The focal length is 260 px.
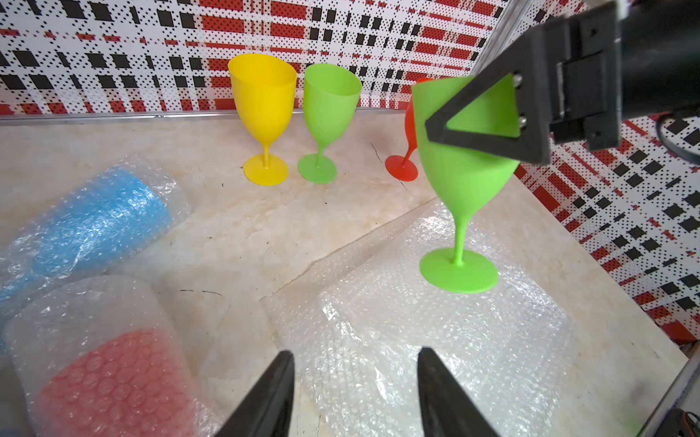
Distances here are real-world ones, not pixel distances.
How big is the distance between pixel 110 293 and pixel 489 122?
32.5 centimetres

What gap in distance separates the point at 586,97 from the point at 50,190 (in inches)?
22.22

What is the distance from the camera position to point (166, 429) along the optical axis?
0.190 m

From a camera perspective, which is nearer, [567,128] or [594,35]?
[594,35]

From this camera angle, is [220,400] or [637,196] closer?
[220,400]

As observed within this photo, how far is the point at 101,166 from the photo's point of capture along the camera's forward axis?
38.8cm

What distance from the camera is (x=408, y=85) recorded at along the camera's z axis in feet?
2.372

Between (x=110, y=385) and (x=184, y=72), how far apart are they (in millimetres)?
499

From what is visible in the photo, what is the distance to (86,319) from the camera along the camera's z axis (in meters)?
0.207

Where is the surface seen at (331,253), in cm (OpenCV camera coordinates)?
(-2.8, 5.1, 39.7)

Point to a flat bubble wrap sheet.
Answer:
[441,347]

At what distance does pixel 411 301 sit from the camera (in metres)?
0.370

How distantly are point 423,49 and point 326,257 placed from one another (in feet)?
1.915

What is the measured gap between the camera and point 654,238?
20.16 inches

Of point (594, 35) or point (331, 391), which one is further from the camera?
point (331, 391)

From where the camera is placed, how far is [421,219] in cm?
48.3

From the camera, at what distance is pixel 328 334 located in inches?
12.69

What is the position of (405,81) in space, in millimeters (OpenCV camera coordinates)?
(156, -358, 713)

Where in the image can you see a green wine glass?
(464, 180)
